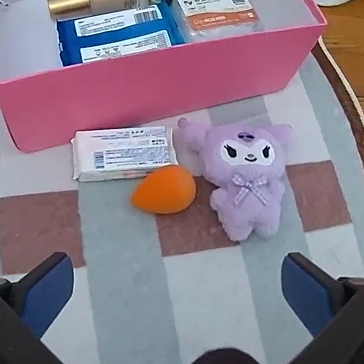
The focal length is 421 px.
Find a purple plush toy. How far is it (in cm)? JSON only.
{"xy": [245, 175], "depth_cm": 35.8}
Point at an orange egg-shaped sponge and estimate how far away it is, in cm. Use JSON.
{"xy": [164, 192], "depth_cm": 34.3}
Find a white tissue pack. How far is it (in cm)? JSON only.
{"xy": [121, 152], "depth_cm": 36.2}
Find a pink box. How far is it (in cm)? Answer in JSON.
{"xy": [147, 96], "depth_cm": 36.0}
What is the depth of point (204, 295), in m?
0.341
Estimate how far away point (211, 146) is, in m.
0.368
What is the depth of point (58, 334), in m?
0.308
